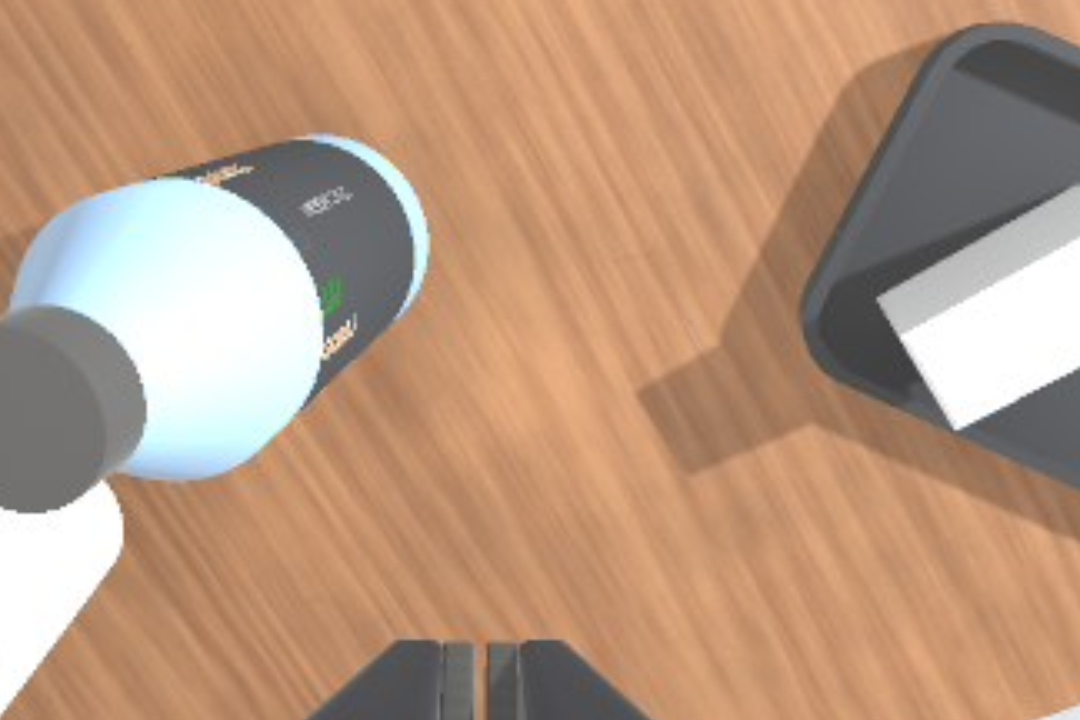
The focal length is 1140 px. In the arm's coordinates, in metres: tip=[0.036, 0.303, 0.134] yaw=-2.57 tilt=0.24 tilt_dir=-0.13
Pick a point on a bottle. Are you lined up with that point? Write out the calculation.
Bottle: pixel (178, 321)
Where the gripper would land: (642, 217)
Gap right in the image ≈ -0.071 m
Gap up in the image ≈ -0.001 m
Image right, in the arm's axes = (cos(yaw), sin(yaw)) = (cos(-2.57), sin(-2.57)) = (-0.841, -0.541)
Image up, in the arm's axes = (-sin(yaw), cos(yaw)) = (0.541, -0.841)
Move = gap right * image right + gap up * image up = -0.071 * (-0.841, -0.541) + (-0.001) * (0.541, -0.841) = (0.059, 0.039) m
New position = tip + move = (0.036, 0.303) + (0.059, 0.039) = (0.095, 0.342) m
Distance to move = sqrt(0.059^2 + 0.039^2) = 0.071 m
Lined up (within 0.02 m)? 0.071 >= 0.02, so no
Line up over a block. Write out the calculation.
Block: pixel (1031, 301)
Where the gripper would land: (642, 217)
Gap right in the image ≈ 0.086 m
Gap up in the image ≈ -0.007 m
Image right, in the arm's axes = (cos(yaw), sin(yaw)) = (cos(-2.57), sin(-2.57)) = (-0.841, -0.541)
Image up, in the arm's axes = (-sin(yaw), cos(yaw)) = (0.541, -0.841)
Move = gap right * image right + gap up * image up = 0.086 * (-0.841, -0.541) + (-0.007) * (0.541, -0.841) = (-0.076, -0.041) m
New position = tip + move = (0.036, 0.303) + (-0.076, -0.041) = (-0.040, 0.262) m
Distance to move = sqrt((-0.076)^2 + (-0.041)^2) = 0.086 m
Lined up already (within 0.02 m)? 0.086 >= 0.02, so no
